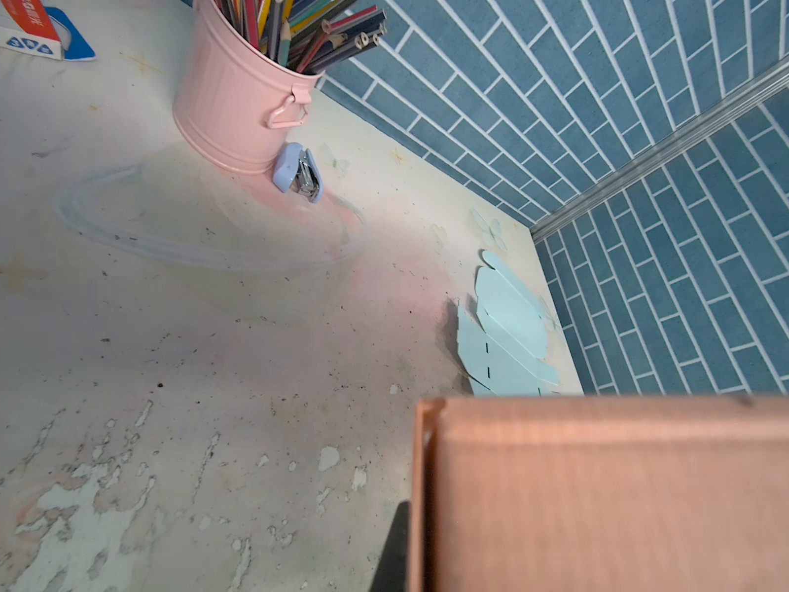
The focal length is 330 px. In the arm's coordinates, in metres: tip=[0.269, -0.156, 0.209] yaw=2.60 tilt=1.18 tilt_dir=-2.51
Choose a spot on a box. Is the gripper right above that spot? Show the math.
Box: at (28, 33)
Spot straight below the gripper: (206, 535)
Error right in the image ~ -0.205 m
Error up in the image ~ 0.285 m
Image right, in the arm's axes = (cos(yaw), sin(yaw)) = (cos(2.60), sin(2.60)) = (-0.857, 0.516)
Image up, in the arm's axes = (-sin(yaw), cos(yaw)) = (-0.516, -0.857)
Move = error right * image right + error up * image up = -0.205 * (-0.857, 0.516) + 0.285 * (-0.516, -0.857) = (0.029, -0.350) m
Target = tip + move = (0.269, -0.156) + (0.029, -0.350) = (0.298, -0.506) m
Distance to move = sqrt(0.029**2 + (-0.350)**2) = 0.351 m
Lined up (within 0.02 m)? 0.351 >= 0.02, so no
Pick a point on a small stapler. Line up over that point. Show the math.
Small stapler: at (294, 169)
Spot straight below the gripper: (206, 535)
Error right in the image ~ -0.020 m (as if seen from straight overhead; perspective puts the point's pixel right of the landing spot)
Error up in the image ~ 0.305 m
Image right, in the arm's axes = (cos(yaw), sin(yaw)) = (cos(2.60), sin(2.60)) = (-0.857, 0.516)
Image up, in the arm's axes = (-sin(yaw), cos(yaw)) = (-0.516, -0.857)
Move = error right * image right + error up * image up = -0.020 * (-0.857, 0.516) + 0.305 * (-0.516, -0.857) = (-0.140, -0.272) m
Target = tip + move = (0.269, -0.156) + (-0.140, -0.272) = (0.129, -0.428) m
Distance to move = sqrt((-0.140)**2 + (-0.272)**2) = 0.306 m
Lined up to begin with (within 0.02 m)? 0.306 >= 0.02, so no
